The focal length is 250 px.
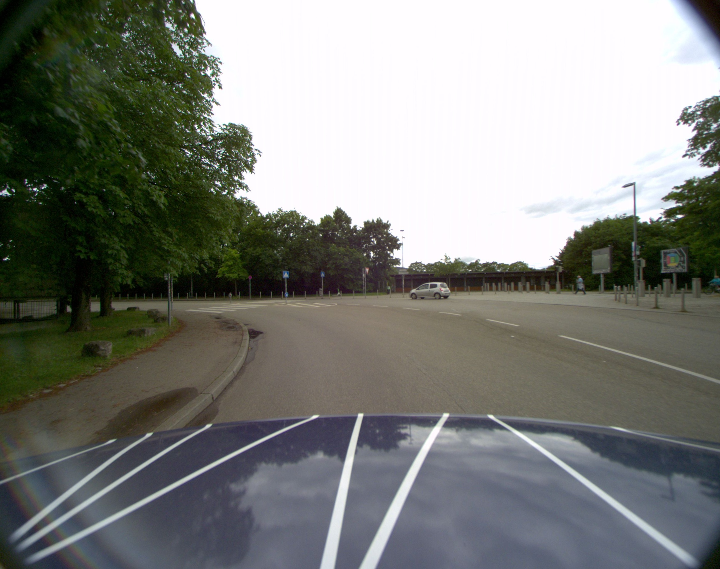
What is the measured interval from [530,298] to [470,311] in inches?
411

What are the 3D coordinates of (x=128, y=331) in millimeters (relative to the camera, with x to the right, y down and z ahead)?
(-8368, 1576, 9093)

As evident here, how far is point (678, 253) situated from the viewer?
28.6 meters

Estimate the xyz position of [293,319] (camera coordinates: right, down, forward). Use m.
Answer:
(-3.66, 1.71, 13.56)

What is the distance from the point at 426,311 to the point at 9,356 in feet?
44.9

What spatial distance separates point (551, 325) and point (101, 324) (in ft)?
62.8

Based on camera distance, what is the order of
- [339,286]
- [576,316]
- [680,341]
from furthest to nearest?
[339,286] → [576,316] → [680,341]

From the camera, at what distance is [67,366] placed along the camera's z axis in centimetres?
498

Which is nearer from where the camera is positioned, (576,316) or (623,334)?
(623,334)

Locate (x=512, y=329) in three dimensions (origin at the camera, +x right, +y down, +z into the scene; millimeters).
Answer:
(4707, 1307, 7878)

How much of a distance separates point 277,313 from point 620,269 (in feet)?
156

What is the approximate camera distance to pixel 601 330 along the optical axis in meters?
7.30

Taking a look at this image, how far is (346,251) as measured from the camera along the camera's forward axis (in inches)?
1471

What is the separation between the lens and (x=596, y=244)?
3561 cm

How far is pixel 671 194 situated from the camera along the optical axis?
2163cm

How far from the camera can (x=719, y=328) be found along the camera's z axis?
700 centimetres

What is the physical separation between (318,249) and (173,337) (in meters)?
28.6

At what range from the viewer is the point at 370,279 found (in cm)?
4051

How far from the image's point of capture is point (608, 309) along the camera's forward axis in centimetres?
1169

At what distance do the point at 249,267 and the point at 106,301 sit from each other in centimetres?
2220

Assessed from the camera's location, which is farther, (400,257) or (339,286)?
(400,257)

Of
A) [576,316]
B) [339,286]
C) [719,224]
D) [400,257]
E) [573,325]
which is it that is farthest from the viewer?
[400,257]

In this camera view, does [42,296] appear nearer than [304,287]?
Yes
